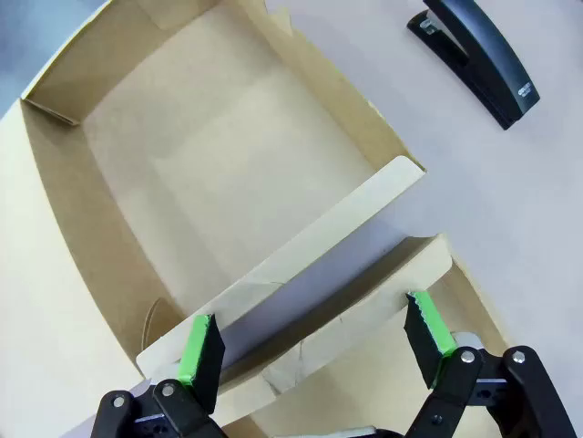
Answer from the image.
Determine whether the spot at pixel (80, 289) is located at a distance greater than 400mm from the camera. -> no
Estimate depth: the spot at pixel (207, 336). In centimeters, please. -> 12.6
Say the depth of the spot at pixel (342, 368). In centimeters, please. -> 22.9
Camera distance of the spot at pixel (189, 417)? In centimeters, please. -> 7.8
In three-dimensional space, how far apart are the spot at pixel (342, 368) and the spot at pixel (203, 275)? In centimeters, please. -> 12.7
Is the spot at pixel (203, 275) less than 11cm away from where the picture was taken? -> no
